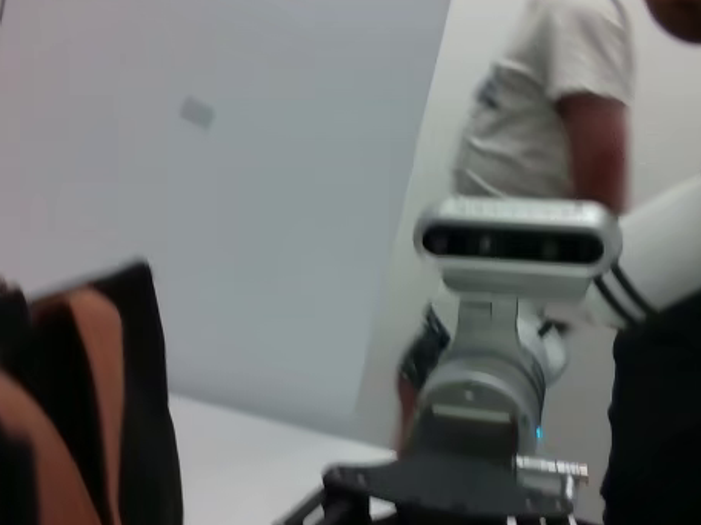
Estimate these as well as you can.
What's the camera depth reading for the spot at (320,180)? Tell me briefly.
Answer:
About 35.0 inches from the camera.
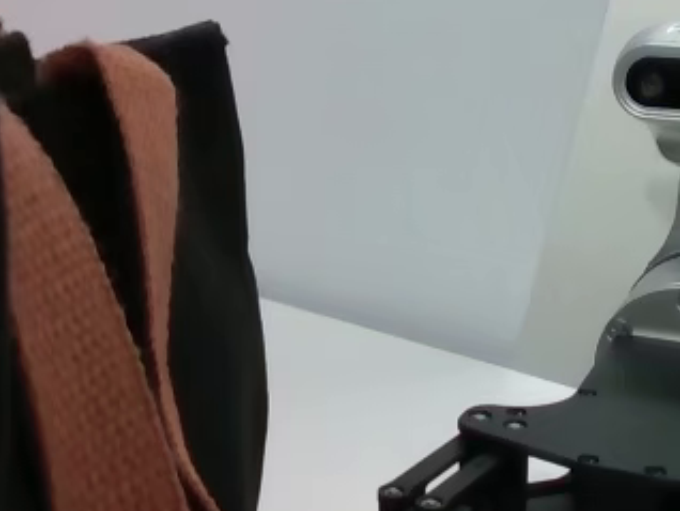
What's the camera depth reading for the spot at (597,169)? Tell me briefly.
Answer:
About 76.8 inches from the camera.
